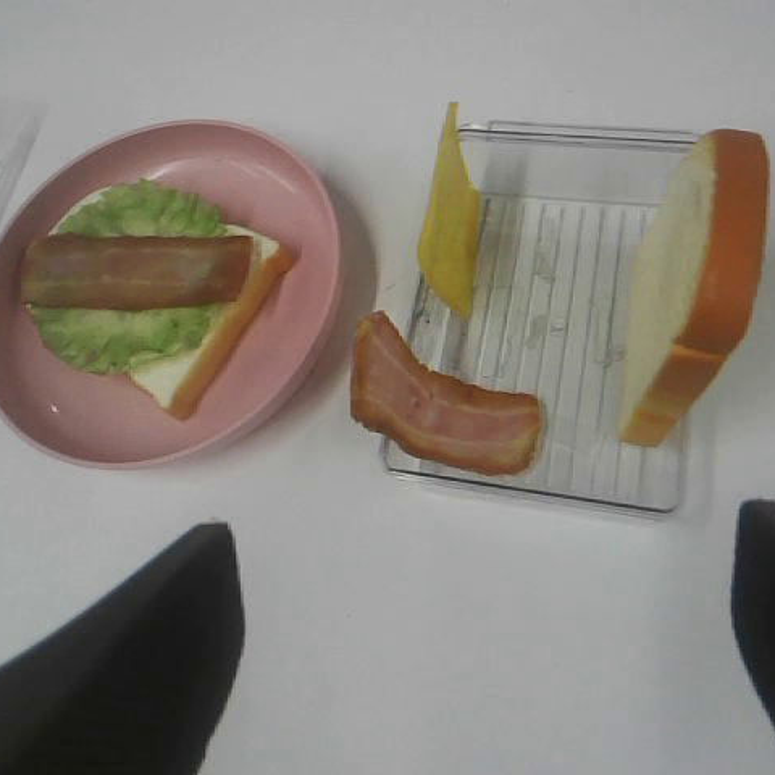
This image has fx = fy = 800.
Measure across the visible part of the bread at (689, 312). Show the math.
Real span ≈ 12.6 cm
Opposite edges: (670, 430), (720, 129)
Span in pixels = √((720 - 670)² + (430 - 129)²) = 305 px
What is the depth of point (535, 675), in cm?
36.2
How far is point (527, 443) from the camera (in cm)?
39.1
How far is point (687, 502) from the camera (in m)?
0.382
